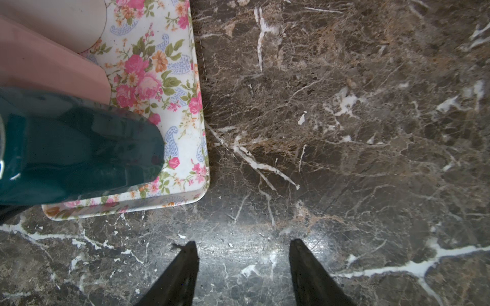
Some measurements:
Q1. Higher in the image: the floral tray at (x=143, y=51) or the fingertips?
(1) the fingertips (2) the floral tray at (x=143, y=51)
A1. (2)

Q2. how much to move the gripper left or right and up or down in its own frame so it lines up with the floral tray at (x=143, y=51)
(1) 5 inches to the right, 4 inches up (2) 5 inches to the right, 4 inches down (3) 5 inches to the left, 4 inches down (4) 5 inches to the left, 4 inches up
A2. (4)

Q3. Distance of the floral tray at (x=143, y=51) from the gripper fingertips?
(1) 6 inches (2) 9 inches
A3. (2)

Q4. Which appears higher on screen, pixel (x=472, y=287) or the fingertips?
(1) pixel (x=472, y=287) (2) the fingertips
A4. (2)

